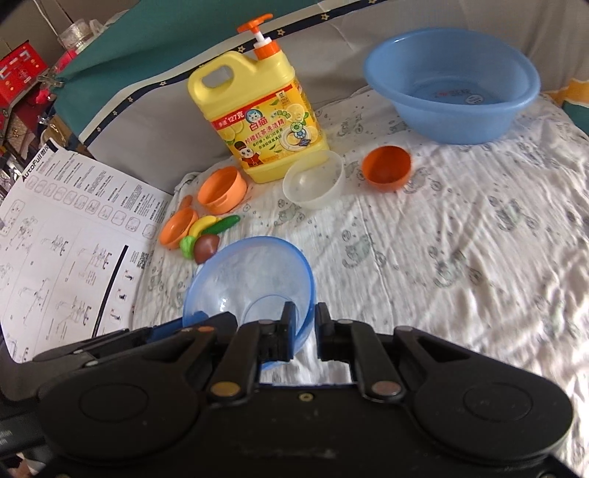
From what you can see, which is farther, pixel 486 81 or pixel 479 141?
pixel 486 81

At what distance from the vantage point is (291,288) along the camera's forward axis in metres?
0.171

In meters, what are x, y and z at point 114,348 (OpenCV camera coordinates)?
(-0.132, 0.073, 0.146)

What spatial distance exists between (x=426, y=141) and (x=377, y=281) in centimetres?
22.8

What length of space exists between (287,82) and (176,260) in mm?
355

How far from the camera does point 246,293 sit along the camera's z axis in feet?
0.614

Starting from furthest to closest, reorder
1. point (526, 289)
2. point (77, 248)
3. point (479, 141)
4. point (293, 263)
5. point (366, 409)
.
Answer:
point (77, 248) → point (479, 141) → point (526, 289) → point (293, 263) → point (366, 409)

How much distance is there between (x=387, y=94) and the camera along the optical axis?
0.304 meters

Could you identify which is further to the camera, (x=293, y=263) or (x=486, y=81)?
(x=486, y=81)

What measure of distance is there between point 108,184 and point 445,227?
768 millimetres

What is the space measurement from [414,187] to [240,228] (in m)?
0.269

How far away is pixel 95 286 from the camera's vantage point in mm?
454

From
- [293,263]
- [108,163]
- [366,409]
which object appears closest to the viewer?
[366,409]

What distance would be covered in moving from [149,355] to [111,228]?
0.634m

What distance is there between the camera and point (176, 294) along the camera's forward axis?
1.343ft

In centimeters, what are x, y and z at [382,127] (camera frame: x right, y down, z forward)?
(12.7, -19.0, 41.1)

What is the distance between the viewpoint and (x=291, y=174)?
395 mm

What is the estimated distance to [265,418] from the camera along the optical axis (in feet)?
0.157

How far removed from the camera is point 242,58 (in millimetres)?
306

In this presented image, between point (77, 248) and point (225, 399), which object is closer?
point (225, 399)

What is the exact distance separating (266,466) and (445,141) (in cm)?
41.3

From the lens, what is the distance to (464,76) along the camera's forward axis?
38.0 centimetres

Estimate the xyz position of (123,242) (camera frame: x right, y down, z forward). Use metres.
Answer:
(-0.426, -0.003, 0.544)
